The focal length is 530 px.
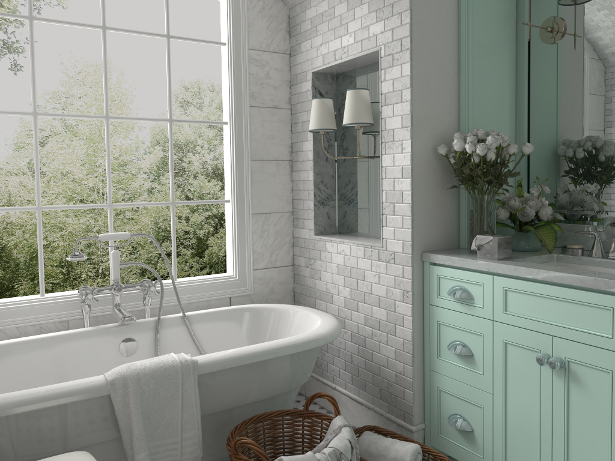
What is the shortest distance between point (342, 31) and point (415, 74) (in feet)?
2.25

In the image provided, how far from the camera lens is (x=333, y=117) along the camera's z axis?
3338mm

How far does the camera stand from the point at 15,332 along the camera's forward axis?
2.89 metres

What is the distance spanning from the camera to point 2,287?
7.30m

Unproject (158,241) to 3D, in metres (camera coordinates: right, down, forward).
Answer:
(-2.36, 0.53, 8.44)

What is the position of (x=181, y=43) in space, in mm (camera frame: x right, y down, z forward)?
(-2017, -2641, 8532)

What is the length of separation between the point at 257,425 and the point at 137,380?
0.78m

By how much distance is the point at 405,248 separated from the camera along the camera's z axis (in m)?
2.84

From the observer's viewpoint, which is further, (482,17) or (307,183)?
(307,183)

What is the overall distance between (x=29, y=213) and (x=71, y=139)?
3.94 ft

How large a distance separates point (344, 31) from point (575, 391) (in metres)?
2.27

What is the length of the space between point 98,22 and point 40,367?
6499 mm

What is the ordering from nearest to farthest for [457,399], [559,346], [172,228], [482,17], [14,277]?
[559,346], [457,399], [482,17], [172,228], [14,277]

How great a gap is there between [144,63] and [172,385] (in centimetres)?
701

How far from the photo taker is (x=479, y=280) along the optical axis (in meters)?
2.53

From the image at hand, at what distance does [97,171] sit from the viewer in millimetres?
7913

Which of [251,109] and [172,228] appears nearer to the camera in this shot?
[172,228]

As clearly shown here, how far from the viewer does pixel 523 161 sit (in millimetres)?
3101

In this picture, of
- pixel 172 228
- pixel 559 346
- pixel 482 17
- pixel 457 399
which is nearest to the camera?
pixel 559 346

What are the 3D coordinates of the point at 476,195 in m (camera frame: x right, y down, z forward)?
(0.86, -0.06, 2.70)

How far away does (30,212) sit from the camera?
294 inches

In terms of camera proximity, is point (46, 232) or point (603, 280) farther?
point (46, 232)

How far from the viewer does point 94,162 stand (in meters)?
7.89
